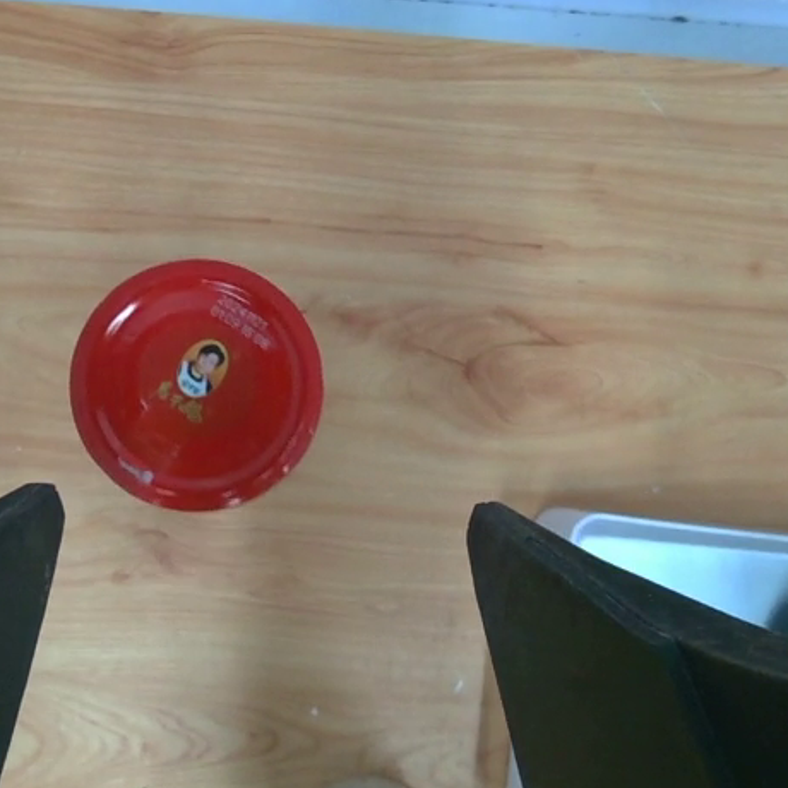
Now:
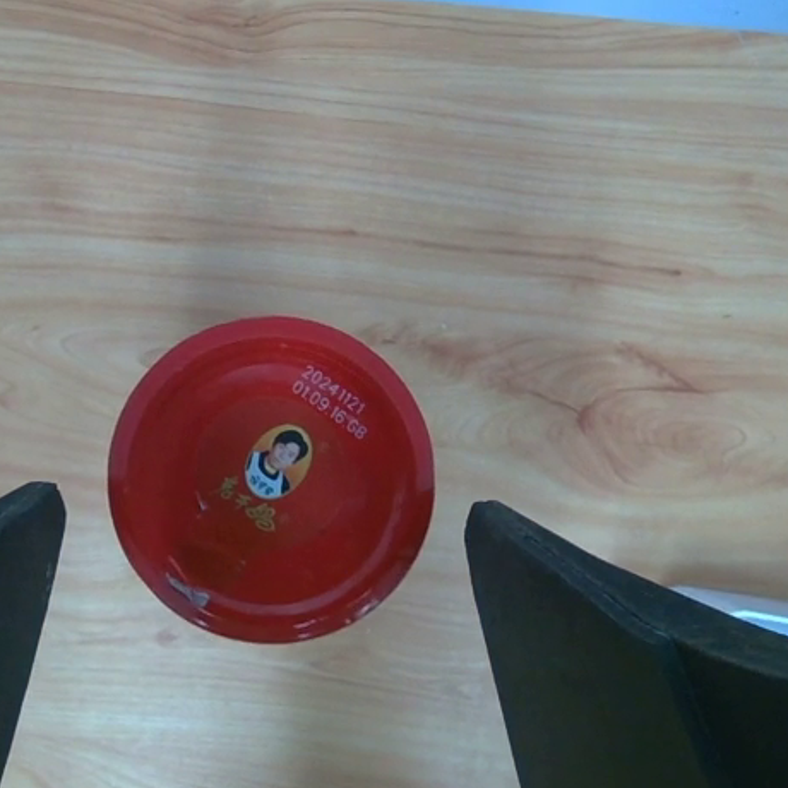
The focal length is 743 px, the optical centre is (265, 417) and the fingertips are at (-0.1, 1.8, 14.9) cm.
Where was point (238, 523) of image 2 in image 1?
[174, 417]
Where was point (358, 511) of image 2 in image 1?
[267, 403]
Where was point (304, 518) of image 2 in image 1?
[224, 410]
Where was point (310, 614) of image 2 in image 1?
[234, 487]
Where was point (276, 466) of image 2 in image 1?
[201, 371]
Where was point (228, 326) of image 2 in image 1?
[155, 269]
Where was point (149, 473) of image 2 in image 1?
[101, 389]
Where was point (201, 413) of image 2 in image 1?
[139, 337]
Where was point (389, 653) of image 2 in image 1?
[316, 580]
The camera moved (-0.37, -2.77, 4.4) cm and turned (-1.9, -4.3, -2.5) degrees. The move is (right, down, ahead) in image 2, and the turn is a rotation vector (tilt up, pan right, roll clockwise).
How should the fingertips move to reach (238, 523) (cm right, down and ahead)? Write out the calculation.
In image 1: (174, 417)
Lens distortion: small
With the camera's turn undone = (174, 417) rotated by (1.9, 4.3, 2.5) degrees = (231, 390)
Parallax in y = 390 − 523 = -133 px
Pixels from centre = 390 − 417 = -27 px
Depth = (focal length × move down − pixels from centre × move ahead) ÷ parallax = (743 × (-2.77) − (-27) × 4.4) ÷ (-133) = (-2058.11 − (-118.8)) ÷ (-133) = -1939.31 ÷ (-133) = 14.6 cm
Right of the camera = (x − centre x) × depth ÷ focal length = (238 − 265) × 14.6 ÷ 743 = -0.5 cm
Down from the camera = (y − centre y) × depth ÷ focal length = (523 − 417) × 14.6 ÷ 743 = 2.1 cm
From the fingertips = (right, down, depth) − fingertips = (-0.5, 2.1, 14.6) − (-0.1, 1.8, 14.9) = (-0.4, 0.3, -0.3) cm
Is that point where the fingertips would close? yes
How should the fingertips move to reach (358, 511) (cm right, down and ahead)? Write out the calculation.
In image 1: (267, 403)
Lens distortion: small
With the camera's turn undone = (267, 403) rotated by (1.9, 4.3, 2.5) degrees = (324, 380)
Parallax in y = 380 − 511 = -131 px
Pixels from centre = 380 − 417 = -37 px
Depth = (focal length × move down − pixels from centre × move ahead) ÷ parallax = (743 × (-2.77) − (-37) × 4.4) ÷ (-131) = (-2058.11 − (-162.8)) ÷ (-131) = -1895.31 ÷ (-131) = 14.5 cm
Right of the camera = (x − centre x) × depth ÷ focal length = (358 − 265) × 14.5 ÷ 743 = 1.8 cm
Down from the camera = (y − centre y) × depth ÷ focal length = (511 − 417) × 14.5 ÷ 743 = 1.8 cm
From the fingertips = (right, down, depth) − fingertips = (1.8, 1.8, 14.5) − (-0.1, 1.8, 14.9) = (1.9, 0.0, -0.4) cm
Is that point where the fingertips would close? yes
